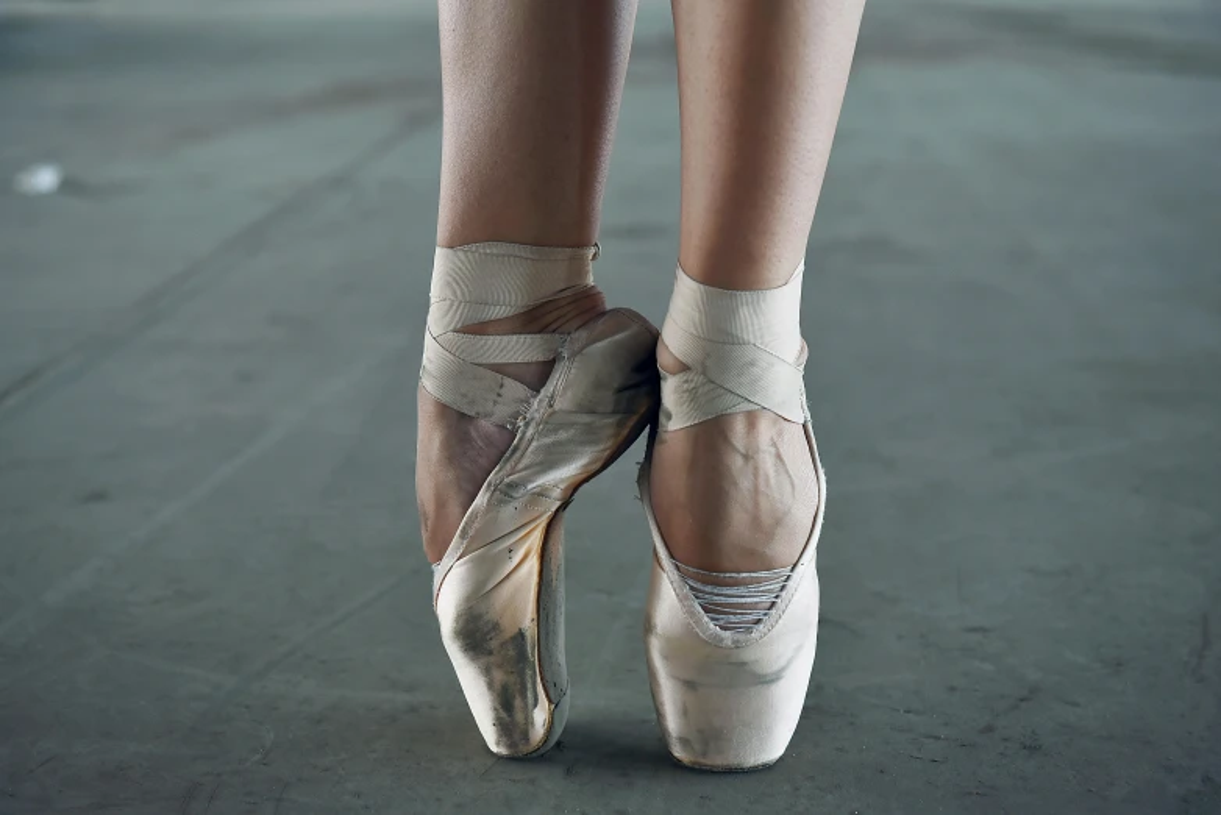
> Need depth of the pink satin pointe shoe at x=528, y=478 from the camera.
0.923 m
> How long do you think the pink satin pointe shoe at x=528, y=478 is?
0.240 m
